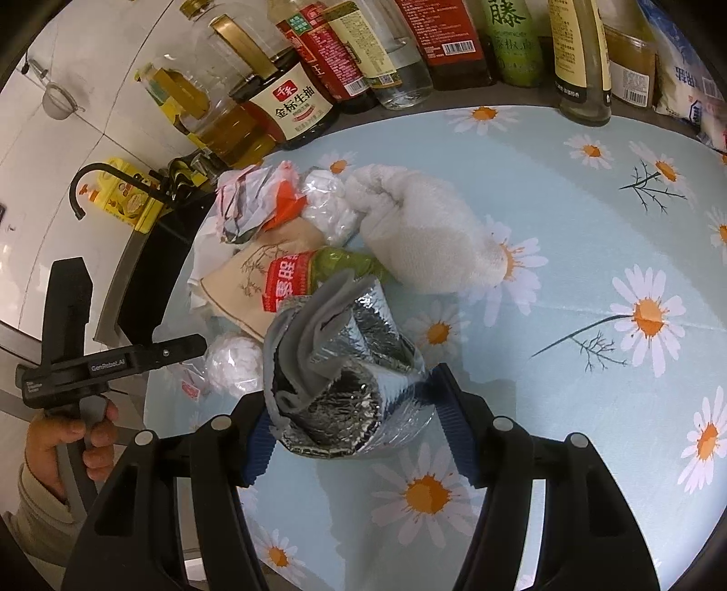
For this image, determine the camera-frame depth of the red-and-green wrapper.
15.1 cm

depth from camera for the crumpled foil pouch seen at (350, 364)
7.5 cm

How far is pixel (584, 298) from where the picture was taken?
11.5 cm

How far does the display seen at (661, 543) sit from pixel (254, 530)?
I don't see a display.

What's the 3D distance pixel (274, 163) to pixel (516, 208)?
30.0 cm

